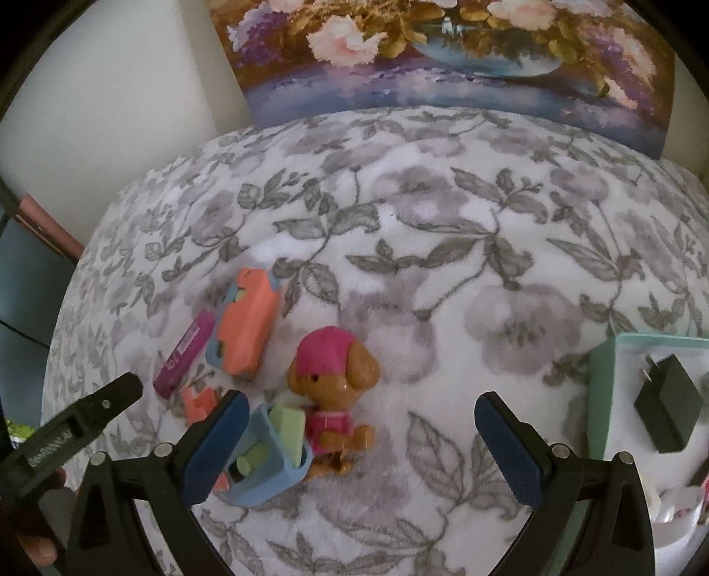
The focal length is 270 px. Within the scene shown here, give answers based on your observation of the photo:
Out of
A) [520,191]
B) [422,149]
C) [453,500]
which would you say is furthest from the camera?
[422,149]

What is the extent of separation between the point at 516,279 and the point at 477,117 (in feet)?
0.673

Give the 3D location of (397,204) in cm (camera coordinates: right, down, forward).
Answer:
(2.8, -7.9, 18.8)

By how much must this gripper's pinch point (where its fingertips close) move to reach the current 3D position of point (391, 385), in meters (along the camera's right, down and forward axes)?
(0.016, 0.003, 0.014)

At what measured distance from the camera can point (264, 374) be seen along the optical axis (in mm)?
162

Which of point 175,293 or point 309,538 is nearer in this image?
point 309,538

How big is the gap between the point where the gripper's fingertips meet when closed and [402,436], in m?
0.036

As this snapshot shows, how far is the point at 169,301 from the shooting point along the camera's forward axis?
8.27 inches

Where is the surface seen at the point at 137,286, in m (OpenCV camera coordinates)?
(-0.257, -0.030, 0.237)

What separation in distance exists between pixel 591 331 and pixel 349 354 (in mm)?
149

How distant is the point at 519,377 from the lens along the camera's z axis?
0.128 meters

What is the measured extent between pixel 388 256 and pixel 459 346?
72 millimetres

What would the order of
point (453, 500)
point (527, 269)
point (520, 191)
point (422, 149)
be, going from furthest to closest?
point (422, 149) > point (520, 191) > point (527, 269) > point (453, 500)

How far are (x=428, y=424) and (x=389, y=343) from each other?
0.164ft

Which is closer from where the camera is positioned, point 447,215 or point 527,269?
point 527,269

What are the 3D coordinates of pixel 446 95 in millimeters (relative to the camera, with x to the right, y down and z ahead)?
(99, -246, 226)

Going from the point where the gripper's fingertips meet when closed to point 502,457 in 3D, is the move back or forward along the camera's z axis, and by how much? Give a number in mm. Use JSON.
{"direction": "back", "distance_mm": 53}

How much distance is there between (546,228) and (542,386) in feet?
0.363

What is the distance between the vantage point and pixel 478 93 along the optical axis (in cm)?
21.0

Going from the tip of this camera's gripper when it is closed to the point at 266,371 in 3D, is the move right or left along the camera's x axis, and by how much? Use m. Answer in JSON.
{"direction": "left", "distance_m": 0.059}

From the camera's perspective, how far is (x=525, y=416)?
11.9 cm

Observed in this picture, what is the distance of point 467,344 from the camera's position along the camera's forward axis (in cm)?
14.1

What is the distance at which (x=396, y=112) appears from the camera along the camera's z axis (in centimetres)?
24.5

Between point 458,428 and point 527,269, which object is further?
point 527,269

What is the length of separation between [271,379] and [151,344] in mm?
141

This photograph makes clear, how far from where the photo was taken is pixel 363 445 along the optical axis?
0.350 ft

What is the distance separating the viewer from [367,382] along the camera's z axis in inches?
4.81
